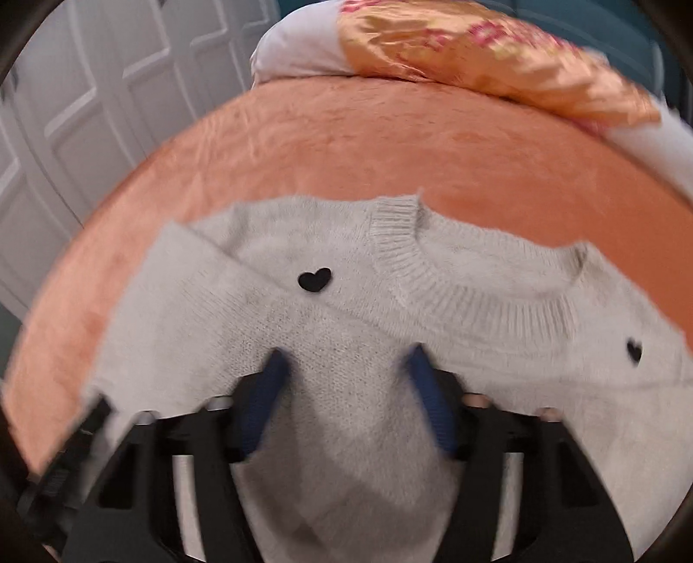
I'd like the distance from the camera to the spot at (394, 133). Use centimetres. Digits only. 27.5
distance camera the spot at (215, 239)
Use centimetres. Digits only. 17.2
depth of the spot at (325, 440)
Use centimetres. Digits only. 9.7
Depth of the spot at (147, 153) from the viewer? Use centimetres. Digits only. 79.2
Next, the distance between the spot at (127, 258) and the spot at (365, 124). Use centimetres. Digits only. 32.3
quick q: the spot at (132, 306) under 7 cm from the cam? No
